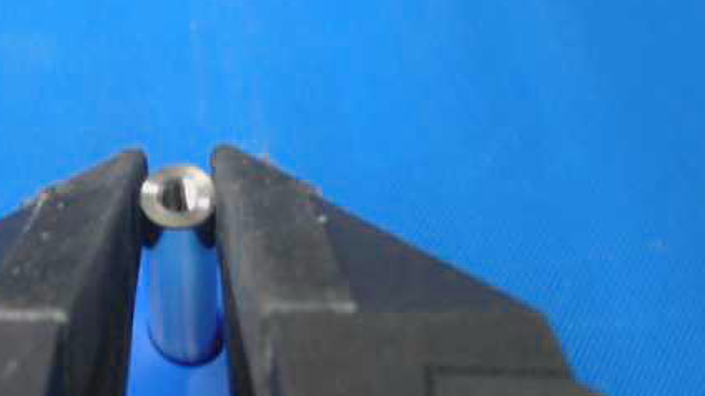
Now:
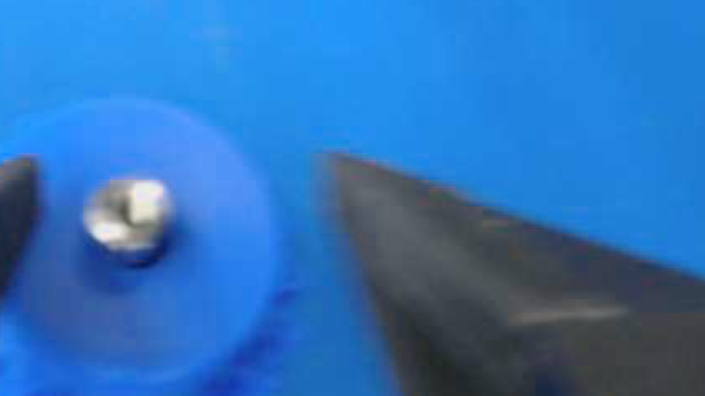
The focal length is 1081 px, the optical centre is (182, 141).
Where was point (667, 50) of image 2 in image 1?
[643, 177]
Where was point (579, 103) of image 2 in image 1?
[562, 224]
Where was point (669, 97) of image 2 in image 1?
[645, 220]
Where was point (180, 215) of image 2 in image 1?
moved
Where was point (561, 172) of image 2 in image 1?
[545, 287]
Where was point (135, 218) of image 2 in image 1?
moved
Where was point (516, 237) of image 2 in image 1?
on the gripper
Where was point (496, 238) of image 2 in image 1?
on the gripper
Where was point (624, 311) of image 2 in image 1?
on the gripper
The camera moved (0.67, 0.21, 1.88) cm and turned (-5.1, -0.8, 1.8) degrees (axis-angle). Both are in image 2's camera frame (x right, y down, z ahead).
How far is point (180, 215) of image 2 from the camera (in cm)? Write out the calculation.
In image 1: it moved, so can't triangulate
Estimated depth ≈ 17.1 cm
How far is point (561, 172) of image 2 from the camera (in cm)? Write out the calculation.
In image 1: (545, 287)
Lens distortion: small
Without the rotation = (545, 287) rotated by (5.1, 0.8, -1.8) degrees = (562, 179)
Shift in y = 179 − 172 = 7 px, too small to triangulate
Estimated depth ≈ 23.7 cm
